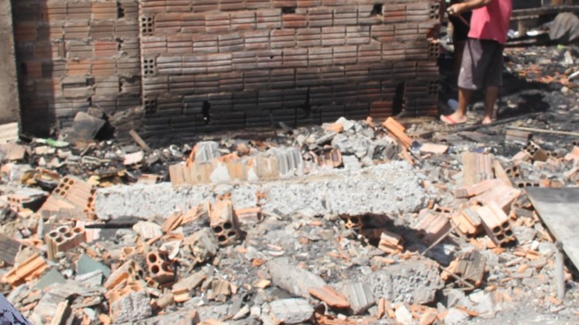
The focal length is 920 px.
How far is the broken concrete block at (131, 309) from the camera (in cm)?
506.2
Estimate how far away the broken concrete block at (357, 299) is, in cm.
527.0
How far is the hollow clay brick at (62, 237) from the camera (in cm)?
601.6
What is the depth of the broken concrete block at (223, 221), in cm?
599.2
